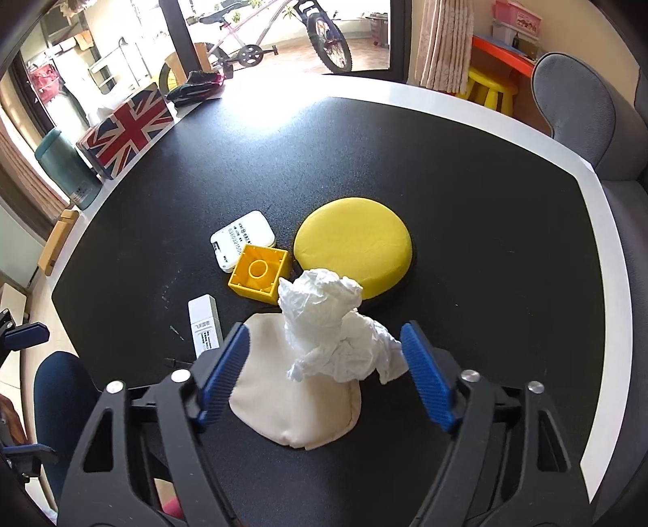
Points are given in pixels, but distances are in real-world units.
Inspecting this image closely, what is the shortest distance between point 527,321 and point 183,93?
1.964 feet

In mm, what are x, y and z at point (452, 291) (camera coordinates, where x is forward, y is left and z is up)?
(153, -88, -19)

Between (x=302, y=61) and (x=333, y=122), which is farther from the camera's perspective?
(x=302, y=61)

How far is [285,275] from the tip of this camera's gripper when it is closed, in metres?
0.05

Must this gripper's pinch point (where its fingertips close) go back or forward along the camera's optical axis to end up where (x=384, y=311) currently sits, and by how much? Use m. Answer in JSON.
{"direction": "forward", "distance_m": 0.023}

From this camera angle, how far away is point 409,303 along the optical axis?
0.502ft

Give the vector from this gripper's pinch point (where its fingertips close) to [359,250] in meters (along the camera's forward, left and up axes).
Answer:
(0.013, -0.020, 0.044)

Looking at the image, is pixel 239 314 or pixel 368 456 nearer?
pixel 368 456

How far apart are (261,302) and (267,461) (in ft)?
0.35

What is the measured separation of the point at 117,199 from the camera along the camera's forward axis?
257 millimetres

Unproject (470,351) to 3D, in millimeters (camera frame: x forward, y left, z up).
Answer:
(132, -94, -56)

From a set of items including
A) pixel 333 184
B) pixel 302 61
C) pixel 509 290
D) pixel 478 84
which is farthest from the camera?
pixel 302 61

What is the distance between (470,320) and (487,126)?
0.893ft

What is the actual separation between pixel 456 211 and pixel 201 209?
229 millimetres

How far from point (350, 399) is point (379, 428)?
30 mm

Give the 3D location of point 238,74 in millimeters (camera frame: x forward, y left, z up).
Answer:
(1107, 507, 1121)

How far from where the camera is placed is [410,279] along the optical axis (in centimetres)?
16.0

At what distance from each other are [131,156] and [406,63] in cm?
138.5

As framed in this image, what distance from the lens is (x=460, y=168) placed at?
207 mm

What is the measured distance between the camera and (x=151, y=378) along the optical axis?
142mm

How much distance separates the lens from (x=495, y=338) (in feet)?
0.44

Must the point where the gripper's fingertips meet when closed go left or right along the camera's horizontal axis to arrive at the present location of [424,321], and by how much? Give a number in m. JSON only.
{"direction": "right", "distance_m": 0.063}

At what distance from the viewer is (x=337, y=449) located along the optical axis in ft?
0.38

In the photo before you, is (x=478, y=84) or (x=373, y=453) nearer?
(x=373, y=453)

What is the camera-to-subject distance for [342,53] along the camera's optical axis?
47.35 inches

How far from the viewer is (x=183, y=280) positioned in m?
0.18

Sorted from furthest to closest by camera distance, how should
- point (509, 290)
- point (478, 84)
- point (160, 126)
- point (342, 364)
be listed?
point (478, 84)
point (160, 126)
point (509, 290)
point (342, 364)
